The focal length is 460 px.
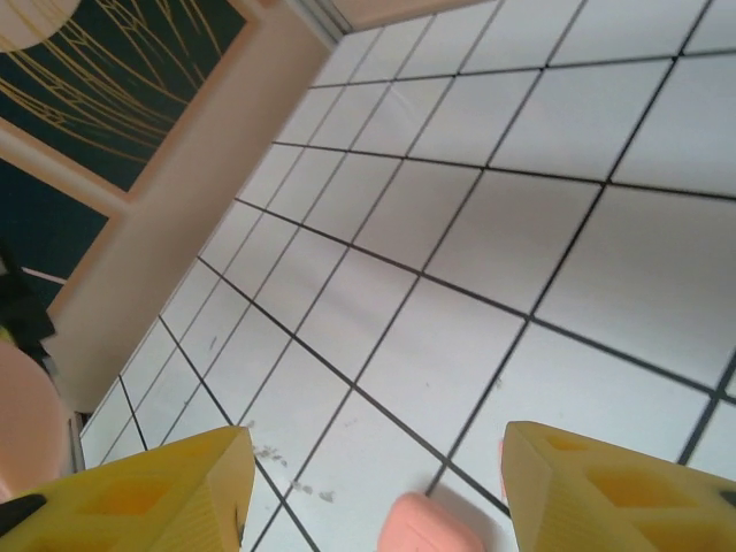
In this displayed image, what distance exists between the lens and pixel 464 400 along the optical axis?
0.921 ft

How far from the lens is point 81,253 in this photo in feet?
2.060

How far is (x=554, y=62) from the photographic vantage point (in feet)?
1.201

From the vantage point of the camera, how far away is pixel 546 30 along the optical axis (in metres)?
0.391

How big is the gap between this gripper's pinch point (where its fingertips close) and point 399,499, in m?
0.189

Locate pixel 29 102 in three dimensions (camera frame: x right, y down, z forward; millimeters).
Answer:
(-417, -219, 554)

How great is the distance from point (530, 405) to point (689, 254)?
11.5 cm

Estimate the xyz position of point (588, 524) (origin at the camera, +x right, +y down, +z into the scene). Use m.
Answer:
(0.029, 0.032, 0.059)

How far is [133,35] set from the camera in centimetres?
59.4

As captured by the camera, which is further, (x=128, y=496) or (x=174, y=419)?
(x=174, y=419)

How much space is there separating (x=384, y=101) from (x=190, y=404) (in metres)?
0.397

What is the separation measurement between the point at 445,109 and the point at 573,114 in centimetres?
13.6

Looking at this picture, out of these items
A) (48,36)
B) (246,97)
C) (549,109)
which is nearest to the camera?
(549,109)

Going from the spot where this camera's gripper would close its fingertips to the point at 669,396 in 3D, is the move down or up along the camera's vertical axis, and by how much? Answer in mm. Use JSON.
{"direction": "down", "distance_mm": 20}

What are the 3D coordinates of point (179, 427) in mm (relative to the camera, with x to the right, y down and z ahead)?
(-198, 154, 476)

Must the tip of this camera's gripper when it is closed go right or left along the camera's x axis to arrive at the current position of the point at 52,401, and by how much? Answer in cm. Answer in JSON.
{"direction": "left", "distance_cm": 6.9}

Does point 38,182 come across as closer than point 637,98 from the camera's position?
No

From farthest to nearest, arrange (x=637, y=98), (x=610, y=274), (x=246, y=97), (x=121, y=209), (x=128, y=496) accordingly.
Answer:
(x=246, y=97)
(x=121, y=209)
(x=637, y=98)
(x=610, y=274)
(x=128, y=496)

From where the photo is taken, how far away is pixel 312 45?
730mm

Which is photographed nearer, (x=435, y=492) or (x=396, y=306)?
(x=435, y=492)

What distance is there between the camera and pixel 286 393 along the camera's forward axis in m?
0.390

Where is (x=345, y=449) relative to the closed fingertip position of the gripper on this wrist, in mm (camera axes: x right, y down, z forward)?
(-18, 85, 229)

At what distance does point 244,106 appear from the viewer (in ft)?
2.279

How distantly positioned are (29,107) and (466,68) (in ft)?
1.728

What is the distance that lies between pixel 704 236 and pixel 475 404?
0.502ft

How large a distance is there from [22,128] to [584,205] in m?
0.642

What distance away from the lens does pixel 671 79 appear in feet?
0.954
